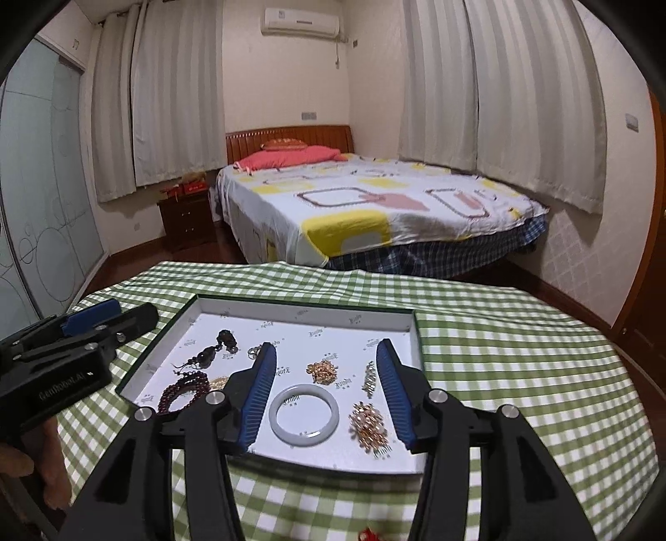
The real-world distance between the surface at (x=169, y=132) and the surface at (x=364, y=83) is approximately 202.3 centimeters.
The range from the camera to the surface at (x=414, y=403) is 7.5 centimeters.
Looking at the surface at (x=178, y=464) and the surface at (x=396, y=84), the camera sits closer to the surface at (x=178, y=464).
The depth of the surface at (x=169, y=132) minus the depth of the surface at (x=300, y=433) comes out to 147.4 centimeters.
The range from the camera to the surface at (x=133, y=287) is 47.7 centimeters.
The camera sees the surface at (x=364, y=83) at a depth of 206.1 centimeters.
